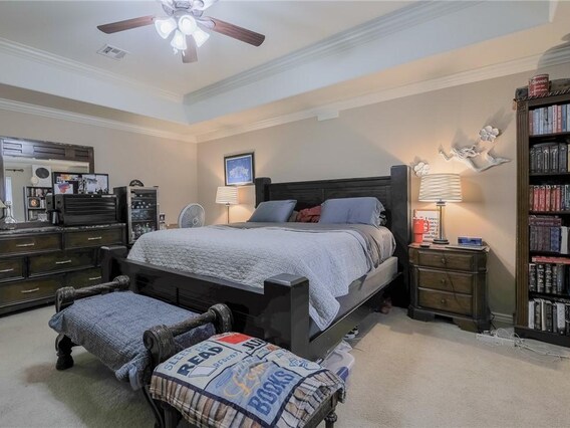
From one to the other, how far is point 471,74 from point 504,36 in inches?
23.4

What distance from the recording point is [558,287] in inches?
93.5

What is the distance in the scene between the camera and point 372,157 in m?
3.59

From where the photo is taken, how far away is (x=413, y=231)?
3290 millimetres

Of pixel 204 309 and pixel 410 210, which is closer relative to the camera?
pixel 204 309

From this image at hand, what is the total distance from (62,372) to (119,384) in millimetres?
476

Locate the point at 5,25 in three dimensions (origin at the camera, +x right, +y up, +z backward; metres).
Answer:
(-2.43, 1.64, -2.57)

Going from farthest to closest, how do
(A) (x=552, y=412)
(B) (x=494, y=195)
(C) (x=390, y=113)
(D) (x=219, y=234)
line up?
(C) (x=390, y=113) > (B) (x=494, y=195) > (D) (x=219, y=234) > (A) (x=552, y=412)

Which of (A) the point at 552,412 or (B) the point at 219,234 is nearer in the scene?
(A) the point at 552,412

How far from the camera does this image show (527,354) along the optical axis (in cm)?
225

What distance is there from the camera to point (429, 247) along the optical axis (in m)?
2.82

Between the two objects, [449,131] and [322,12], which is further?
[449,131]

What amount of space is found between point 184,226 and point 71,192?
5.09 feet

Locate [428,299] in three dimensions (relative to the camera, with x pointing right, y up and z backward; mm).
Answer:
(1293, -779, -2834)

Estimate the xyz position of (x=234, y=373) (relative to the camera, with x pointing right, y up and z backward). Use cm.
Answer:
(-19, -60, -115)

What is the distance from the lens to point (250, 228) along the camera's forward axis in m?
2.89

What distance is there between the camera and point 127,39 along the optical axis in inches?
114

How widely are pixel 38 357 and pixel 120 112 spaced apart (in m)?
2.91

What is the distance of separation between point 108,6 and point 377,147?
113 inches

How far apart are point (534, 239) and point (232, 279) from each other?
2.35 m

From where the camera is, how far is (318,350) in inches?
67.4

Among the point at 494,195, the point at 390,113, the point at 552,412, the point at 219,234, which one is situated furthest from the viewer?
the point at 390,113

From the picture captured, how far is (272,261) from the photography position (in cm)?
173
